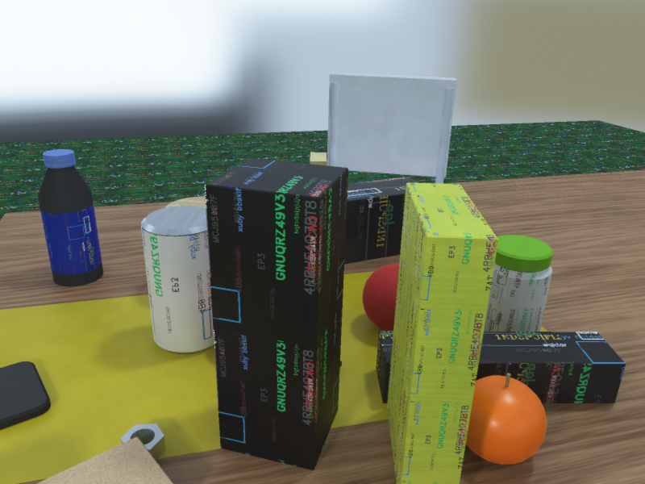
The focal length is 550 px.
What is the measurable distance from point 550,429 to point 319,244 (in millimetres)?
251

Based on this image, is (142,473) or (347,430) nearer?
(142,473)

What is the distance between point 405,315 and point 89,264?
41.2 centimetres

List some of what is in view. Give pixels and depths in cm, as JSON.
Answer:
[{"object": "can", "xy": [179, 278], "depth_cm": 46.8}, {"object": "jar", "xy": [518, 285], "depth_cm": 49.2}, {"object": "box", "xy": [437, 331], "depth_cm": 30.4}, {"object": "bottle", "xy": [69, 222], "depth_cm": 58.9}]

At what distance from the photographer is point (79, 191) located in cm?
58.9

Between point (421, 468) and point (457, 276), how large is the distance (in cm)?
13.3

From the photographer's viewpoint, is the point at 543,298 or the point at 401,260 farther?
the point at 543,298

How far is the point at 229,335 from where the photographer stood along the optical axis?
355 millimetres

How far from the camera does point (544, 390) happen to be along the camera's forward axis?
44.5cm

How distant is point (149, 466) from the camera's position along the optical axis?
34.4cm

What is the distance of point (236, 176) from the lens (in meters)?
0.336

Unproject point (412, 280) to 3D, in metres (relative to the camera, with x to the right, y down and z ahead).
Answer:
(0.053, 0.023, 0.328)

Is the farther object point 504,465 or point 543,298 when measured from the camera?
point 543,298

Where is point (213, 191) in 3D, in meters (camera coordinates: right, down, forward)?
(-0.063, -0.029, 0.319)

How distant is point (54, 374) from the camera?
470mm

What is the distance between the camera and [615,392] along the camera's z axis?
0.448 meters

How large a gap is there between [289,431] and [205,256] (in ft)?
0.559

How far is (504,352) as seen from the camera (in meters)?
0.445
